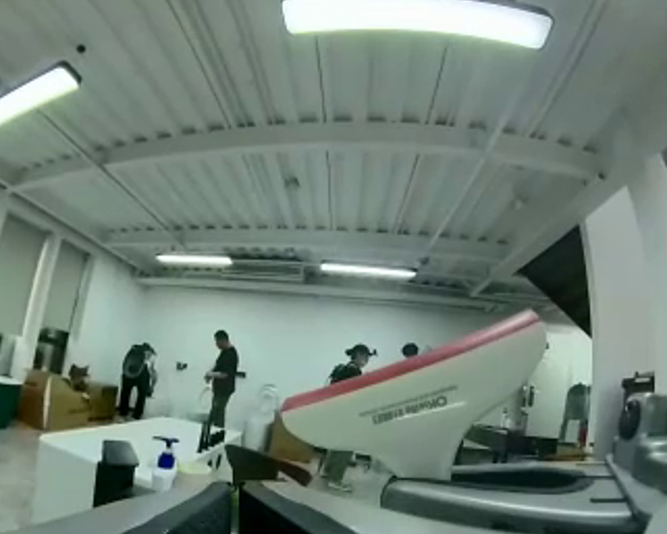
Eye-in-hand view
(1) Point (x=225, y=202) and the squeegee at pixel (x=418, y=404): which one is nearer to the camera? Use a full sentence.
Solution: Weighing point (x=225, y=202) against the squeegee at pixel (x=418, y=404) for camera distance, the nearer is the squeegee at pixel (x=418, y=404).
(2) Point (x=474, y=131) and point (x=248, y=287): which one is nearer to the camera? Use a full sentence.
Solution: Weighing point (x=474, y=131) against point (x=248, y=287) for camera distance, the nearer is point (x=474, y=131).
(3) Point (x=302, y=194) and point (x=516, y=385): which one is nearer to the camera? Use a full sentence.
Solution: Weighing point (x=302, y=194) against point (x=516, y=385) for camera distance, the nearer is point (x=516, y=385).
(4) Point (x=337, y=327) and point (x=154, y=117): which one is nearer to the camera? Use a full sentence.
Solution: Weighing point (x=337, y=327) against point (x=154, y=117) for camera distance, the nearer is point (x=154, y=117).
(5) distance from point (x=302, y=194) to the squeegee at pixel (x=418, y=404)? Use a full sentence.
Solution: Point (x=302, y=194) and the squeegee at pixel (x=418, y=404) are 3.21 m apart.
